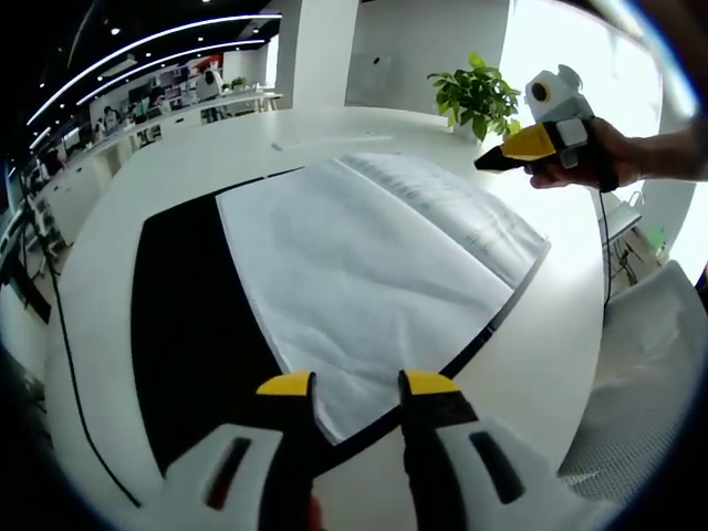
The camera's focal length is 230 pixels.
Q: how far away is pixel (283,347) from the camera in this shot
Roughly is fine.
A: ~13 cm
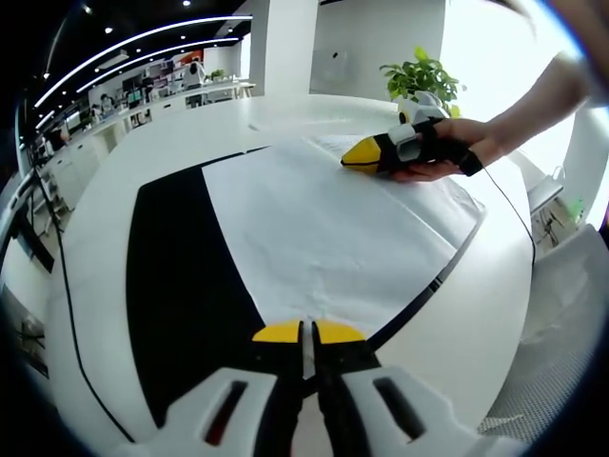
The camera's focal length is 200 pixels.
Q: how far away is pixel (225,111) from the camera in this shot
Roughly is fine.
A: ~57 cm
